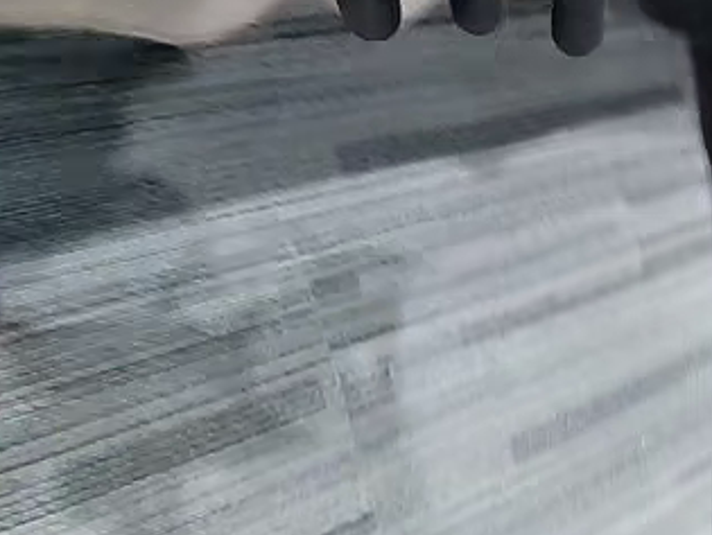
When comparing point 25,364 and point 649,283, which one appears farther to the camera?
point 649,283

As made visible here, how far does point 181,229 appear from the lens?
2.074 feet

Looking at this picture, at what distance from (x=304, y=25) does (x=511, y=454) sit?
0.478m

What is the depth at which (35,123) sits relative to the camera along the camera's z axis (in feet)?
2.005

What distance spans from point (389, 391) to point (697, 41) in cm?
63.3

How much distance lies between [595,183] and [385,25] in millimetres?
657

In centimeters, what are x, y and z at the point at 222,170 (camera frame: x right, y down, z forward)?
(-11.4, -8.8, 64.3)

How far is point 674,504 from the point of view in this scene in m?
0.780

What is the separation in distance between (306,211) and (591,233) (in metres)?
0.328

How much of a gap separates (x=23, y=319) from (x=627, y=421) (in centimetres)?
59.7

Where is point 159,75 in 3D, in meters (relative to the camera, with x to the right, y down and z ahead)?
(-0.165, -0.168, 0.633)

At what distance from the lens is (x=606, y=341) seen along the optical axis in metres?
0.756

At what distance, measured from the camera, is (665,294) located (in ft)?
2.596

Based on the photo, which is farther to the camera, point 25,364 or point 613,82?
point 613,82

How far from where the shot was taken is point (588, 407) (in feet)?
2.442

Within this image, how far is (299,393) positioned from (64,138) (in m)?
0.287

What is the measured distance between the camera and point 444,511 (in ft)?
2.250

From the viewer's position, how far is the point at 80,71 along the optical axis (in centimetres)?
62.0

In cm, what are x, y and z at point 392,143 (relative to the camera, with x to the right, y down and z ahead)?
(3.6, -12.4, 68.4)

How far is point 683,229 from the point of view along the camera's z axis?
80.9cm
